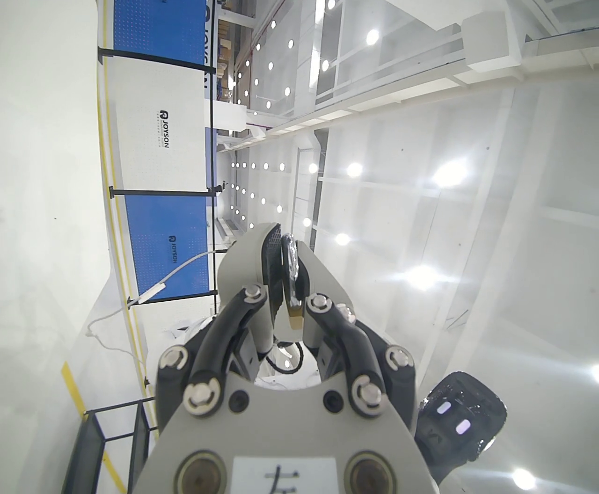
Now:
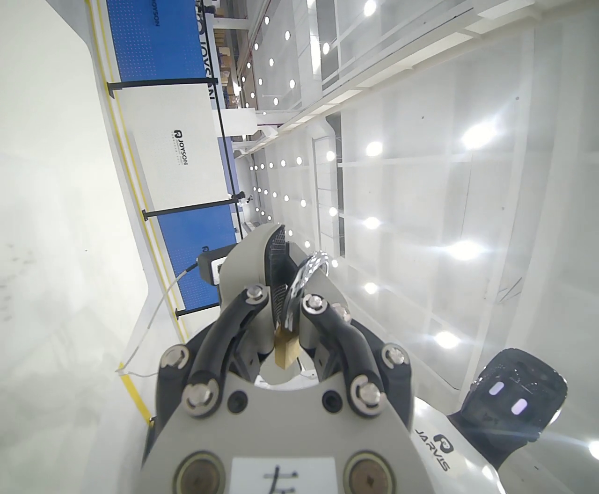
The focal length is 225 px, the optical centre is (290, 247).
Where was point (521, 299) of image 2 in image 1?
[465, 328]
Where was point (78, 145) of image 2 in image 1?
[66, 104]
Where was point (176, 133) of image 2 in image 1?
[162, 113]
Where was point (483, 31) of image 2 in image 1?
[469, 81]
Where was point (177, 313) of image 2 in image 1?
[129, 302]
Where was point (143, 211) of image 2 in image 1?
[110, 188]
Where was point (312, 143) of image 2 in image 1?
[297, 153]
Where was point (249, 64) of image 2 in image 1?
[248, 62]
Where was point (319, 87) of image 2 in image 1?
[313, 100]
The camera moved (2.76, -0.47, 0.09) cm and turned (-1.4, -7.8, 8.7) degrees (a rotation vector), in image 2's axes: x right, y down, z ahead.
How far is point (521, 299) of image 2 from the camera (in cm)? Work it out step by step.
Same point in image 1: (465, 328)
Lens distortion: too large to triangulate
Depth by eye ≈ 259.4 cm
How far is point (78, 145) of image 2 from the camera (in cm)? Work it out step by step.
Same point in image 1: (66, 104)
Lens distortion: too large to triangulate
Depth by eye ≈ 35.6 cm
